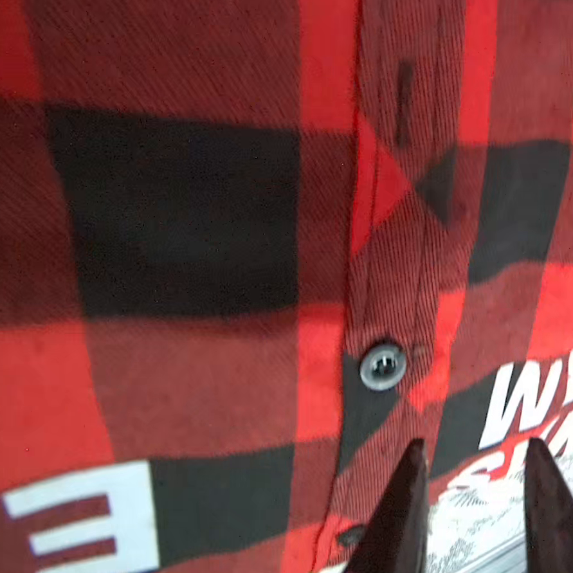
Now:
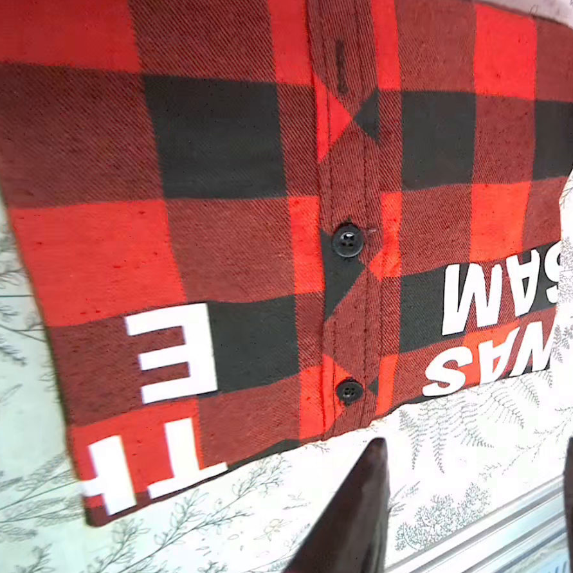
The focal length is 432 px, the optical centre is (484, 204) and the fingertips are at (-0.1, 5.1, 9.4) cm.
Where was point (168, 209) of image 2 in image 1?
[91, 335]
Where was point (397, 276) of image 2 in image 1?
[442, 398]
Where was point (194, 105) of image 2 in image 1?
[148, 164]
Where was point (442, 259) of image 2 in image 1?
[495, 360]
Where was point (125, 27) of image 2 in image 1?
[6, 6]
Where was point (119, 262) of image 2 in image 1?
out of view
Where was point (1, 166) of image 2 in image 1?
out of view
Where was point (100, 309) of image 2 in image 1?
out of view
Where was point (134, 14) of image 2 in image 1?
out of view
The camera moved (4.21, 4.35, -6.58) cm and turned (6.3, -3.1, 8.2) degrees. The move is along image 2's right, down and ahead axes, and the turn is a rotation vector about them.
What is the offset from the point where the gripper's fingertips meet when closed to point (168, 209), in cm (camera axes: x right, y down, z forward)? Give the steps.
Same point in image 1: (91, 335)
Lens distortion: small
Without the rotation = (91, 335) rotated by (-6.3, 3.1, -8.2) degrees = (140, 436)
Shift in y = 436 - 209 = 227 px
Pixels from centre = 436 - 204 = 232 px
Depth = (focal length * move down - pixels from centre * move ahead) / shift = (432 * 4.35 - 232 * (-6.58)) / 227 = (1879.2 - (-1526.56)) / 227 = 3405.76 / 227 = 15.0 cm
Right of the camera = (x - centre x) * depth / focal length = (168 - 484) * 15.0 / 432 = -11.0 cm
Down from the camera = (y - centre y) * depth / focal length = (209 - 204) * 15.0 / 432 = 0.2 cm
From the fingertips = (right, down, depth) - fingertips = (-11.0, 0.2, 15.0) - (-0.1, 5.1, 9.4) = (-10.9, -4.9, 5.6) cm
Between the fingers? no
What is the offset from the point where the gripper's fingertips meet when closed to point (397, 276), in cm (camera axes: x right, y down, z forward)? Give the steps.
Same point in image 1: (442, 398)
Lens distortion: small
Without the rotation = (442, 398) rotated by (-6.3, 3.1, -8.2) degrees = (497, 460)
Shift in y = 460 - 276 = 184 px
Pixels from centre = 460 - 204 = 256 px
Depth = (focal length * move down - pixels from centre * move ahead) / shift = (432 * 4.35 - 256 * (-6.58)) / 184 = (1879.2 - (-1684.48)) / 184 = 3563.68 / 184 = 19.4 cm
Right of the camera ≈ -3.9 cm
Down from the camera ≈ 3.0 cm
From the fingertips = (right, down, depth) - fingertips = (-3.9, 3.0, 19.4) - (-0.1, 5.1, 9.4) = (-3.8, -2.1, 10.0) cm
Between the fingers? no
